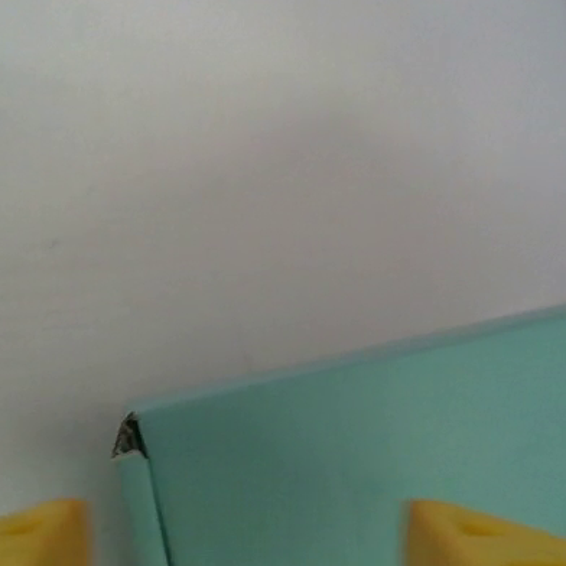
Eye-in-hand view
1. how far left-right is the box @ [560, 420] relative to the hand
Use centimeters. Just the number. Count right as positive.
7.3
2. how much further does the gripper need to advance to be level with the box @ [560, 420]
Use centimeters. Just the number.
4.2
